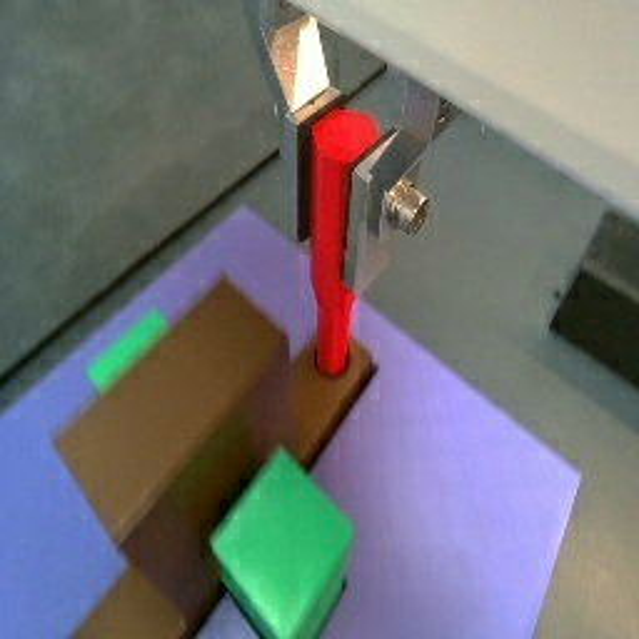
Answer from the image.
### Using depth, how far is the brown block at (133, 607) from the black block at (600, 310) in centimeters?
29.4

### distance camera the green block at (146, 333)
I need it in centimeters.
14.9

